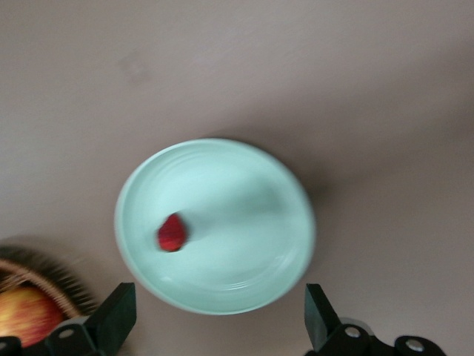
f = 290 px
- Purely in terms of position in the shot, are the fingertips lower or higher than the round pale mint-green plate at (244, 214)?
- lower
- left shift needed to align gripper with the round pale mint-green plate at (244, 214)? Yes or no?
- no
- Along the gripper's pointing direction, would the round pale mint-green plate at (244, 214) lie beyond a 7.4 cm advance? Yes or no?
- yes
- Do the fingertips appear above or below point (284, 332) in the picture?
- above
